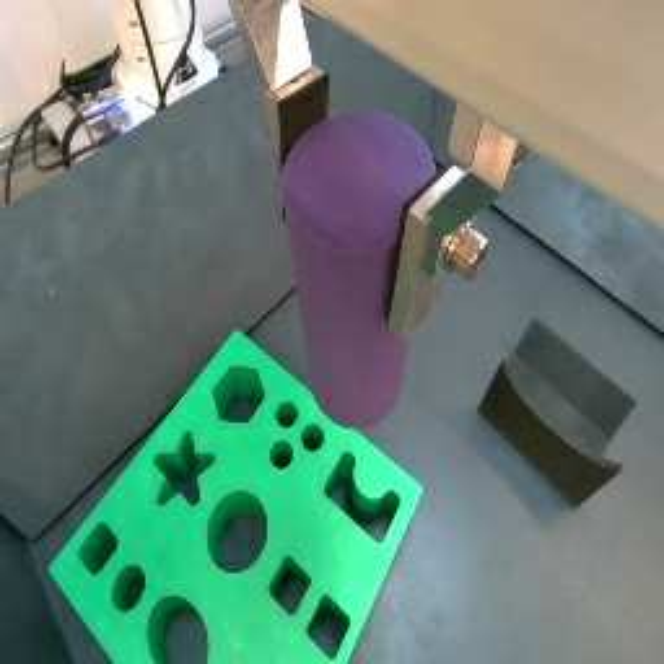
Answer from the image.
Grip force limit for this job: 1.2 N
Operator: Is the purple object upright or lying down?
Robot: The purple object is upright.
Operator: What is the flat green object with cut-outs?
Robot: It is a board with holes of different shapes, like a shape-sorting board.
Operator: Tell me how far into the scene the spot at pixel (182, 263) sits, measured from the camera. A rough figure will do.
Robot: Around 45cm.
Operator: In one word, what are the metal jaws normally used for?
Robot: Gripping
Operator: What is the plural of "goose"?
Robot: The plural of "goose" is "geese".
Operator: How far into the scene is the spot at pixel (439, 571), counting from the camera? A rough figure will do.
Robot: I'd estimate 38cm.
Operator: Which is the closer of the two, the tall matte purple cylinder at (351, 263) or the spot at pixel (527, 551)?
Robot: Should be the tall matte purple cylinder at (351, 263).
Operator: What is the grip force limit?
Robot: The grip force limit is 1.2 N.
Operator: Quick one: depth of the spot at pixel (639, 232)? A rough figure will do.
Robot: 46cm from the camera.
